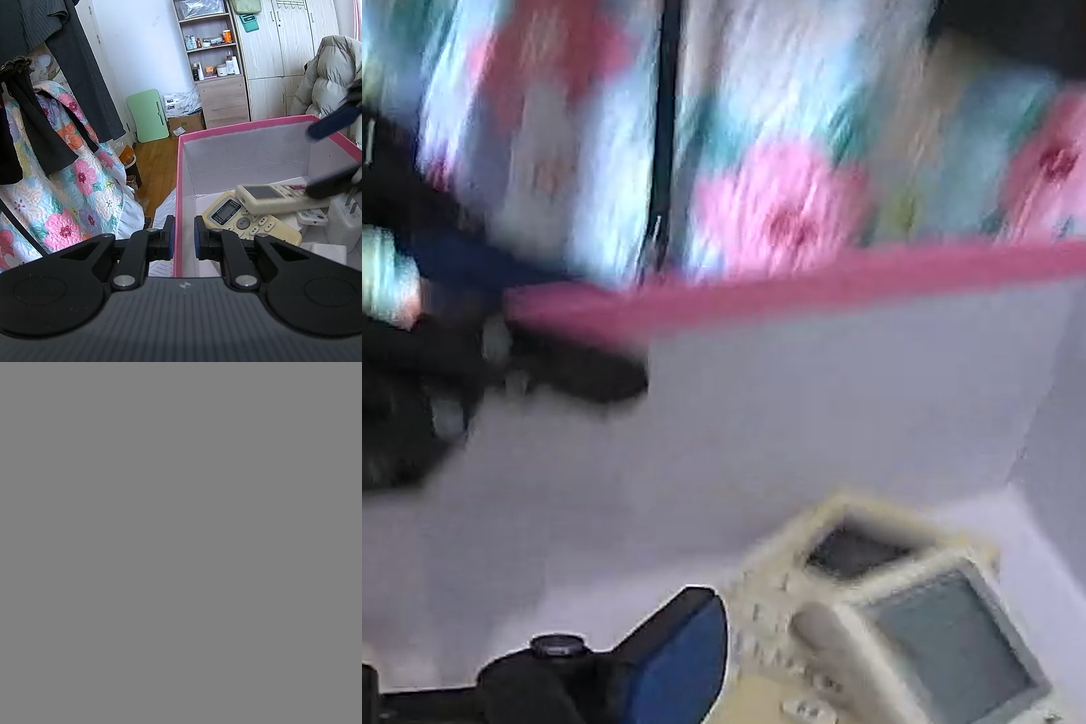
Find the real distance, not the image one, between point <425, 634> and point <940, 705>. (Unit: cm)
15.4 centimeters or so.
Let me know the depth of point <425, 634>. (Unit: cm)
About 28.5 centimeters from the camera.
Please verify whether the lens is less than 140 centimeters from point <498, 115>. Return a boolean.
true
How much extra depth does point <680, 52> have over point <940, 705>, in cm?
54.7 centimeters, approximately.
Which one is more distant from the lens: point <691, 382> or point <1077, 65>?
The farther one is point <1077, 65>.
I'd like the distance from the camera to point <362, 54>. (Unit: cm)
About 72.4 centimeters.
